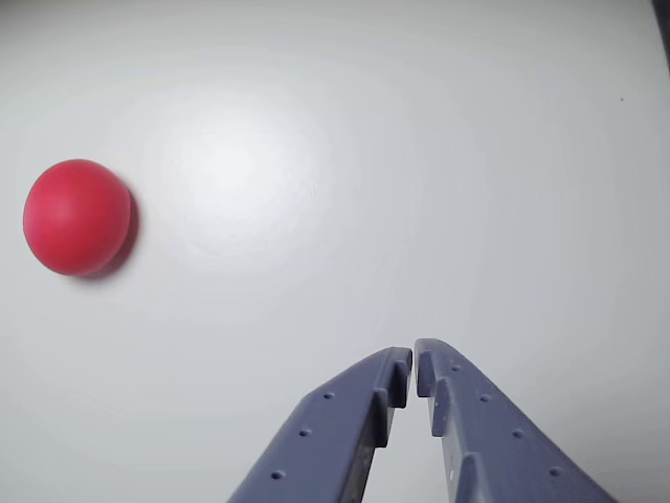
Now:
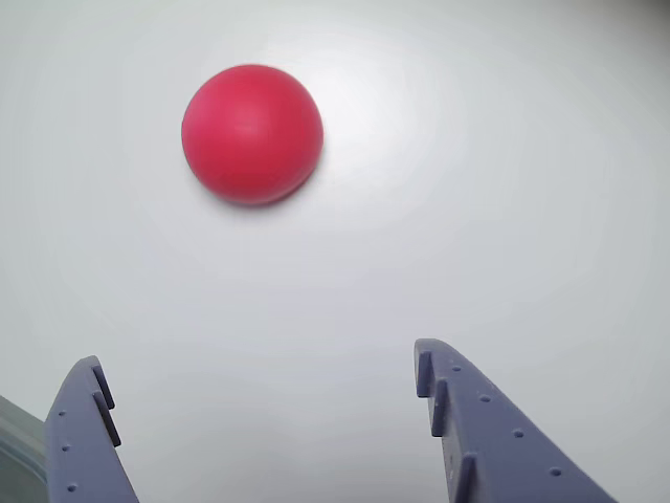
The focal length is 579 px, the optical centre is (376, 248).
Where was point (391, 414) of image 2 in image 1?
[278, 411]
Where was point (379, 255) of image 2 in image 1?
[209, 277]
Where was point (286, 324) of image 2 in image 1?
[162, 365]
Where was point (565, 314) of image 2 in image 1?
[398, 259]
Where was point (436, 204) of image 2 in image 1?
[238, 214]
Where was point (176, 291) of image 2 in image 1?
[77, 372]
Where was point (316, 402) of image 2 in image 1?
[213, 424]
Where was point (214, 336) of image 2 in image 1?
[116, 398]
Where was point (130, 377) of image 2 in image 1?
[74, 457]
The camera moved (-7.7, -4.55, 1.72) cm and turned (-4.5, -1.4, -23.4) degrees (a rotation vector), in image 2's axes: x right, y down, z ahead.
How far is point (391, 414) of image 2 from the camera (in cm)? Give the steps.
Same point in image 1: (278, 411)
Lens distortion: too large to triangulate
Depth by eye: about 27.7 cm
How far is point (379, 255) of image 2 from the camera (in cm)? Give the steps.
Same point in image 1: (209, 277)
Lens distortion: too large to triangulate
Depth by eye: about 27.6 cm
